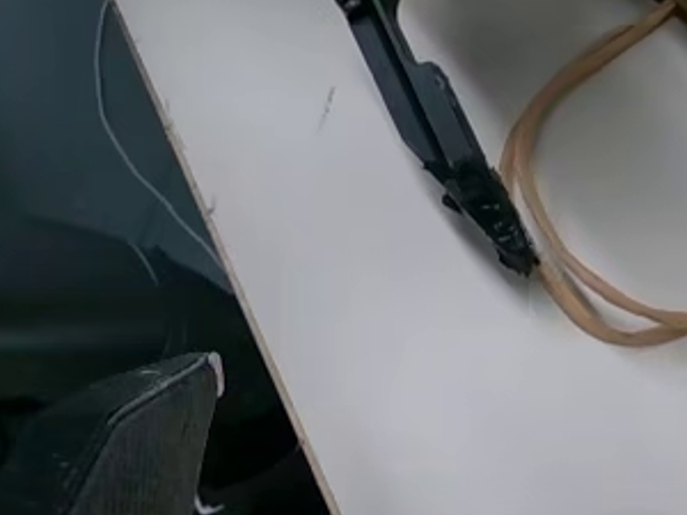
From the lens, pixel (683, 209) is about 0.22 metres away.
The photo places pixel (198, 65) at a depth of 0.27 metres.
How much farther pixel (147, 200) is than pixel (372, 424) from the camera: 0.86 metres.
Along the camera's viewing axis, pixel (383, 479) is 0.21 metres out.
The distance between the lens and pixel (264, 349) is 0.23 metres.
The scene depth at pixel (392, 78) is 0.21 metres.
